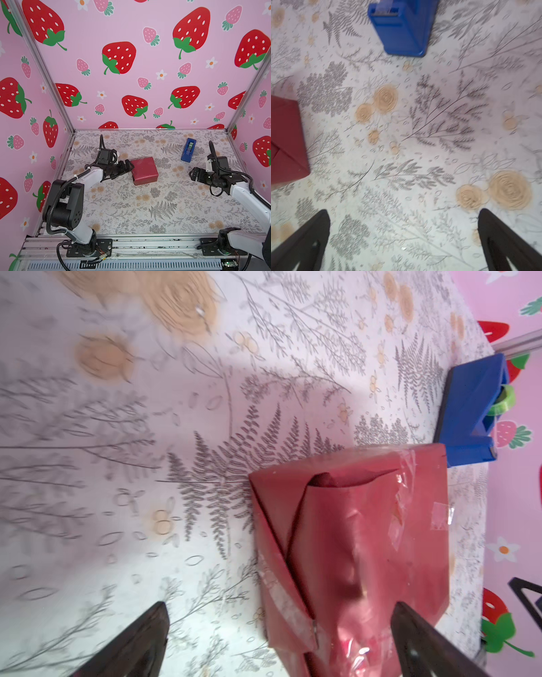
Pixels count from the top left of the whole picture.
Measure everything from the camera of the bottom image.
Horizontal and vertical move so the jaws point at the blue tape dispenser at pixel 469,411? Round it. Jog 28 cm to the right and 3 cm up.
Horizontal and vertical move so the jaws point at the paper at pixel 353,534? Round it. Jog 3 cm to the right and 2 cm up.
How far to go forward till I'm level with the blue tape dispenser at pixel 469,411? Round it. 28 cm forward.
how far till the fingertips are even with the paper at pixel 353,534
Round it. Estimated 2 cm.
